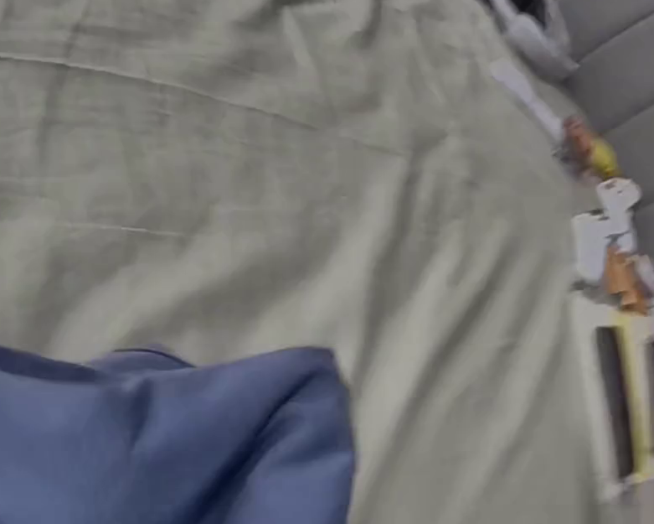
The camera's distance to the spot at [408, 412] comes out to 229 mm.
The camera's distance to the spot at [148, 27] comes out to 236 mm.
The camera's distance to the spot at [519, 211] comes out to 426 mm.
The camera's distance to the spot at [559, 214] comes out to 508 mm.
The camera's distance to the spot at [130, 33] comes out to 226 mm.
